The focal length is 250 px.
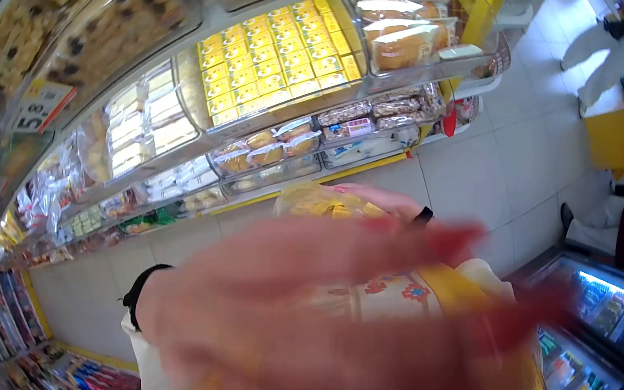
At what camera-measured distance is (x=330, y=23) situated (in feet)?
1.004

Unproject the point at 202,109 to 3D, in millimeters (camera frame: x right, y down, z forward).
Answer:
(-163, -128, 335)

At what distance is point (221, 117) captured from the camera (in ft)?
1.107

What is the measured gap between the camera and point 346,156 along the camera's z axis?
79.5cm

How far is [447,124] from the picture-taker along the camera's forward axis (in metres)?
0.691

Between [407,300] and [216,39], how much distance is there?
45.7 cm

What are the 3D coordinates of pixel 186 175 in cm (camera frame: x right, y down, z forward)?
(-30.6, -4.6, 55.8)

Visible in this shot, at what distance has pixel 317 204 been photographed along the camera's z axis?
382mm

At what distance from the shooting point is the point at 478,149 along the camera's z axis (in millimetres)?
1243

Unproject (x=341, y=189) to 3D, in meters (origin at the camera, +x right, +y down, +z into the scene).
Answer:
(0.050, -0.010, 0.427)

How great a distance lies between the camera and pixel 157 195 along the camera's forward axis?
0.567 meters

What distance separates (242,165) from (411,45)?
1.373ft

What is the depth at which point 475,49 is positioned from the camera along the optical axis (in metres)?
0.294

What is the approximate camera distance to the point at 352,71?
1.022 ft

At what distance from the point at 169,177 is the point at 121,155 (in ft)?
0.741
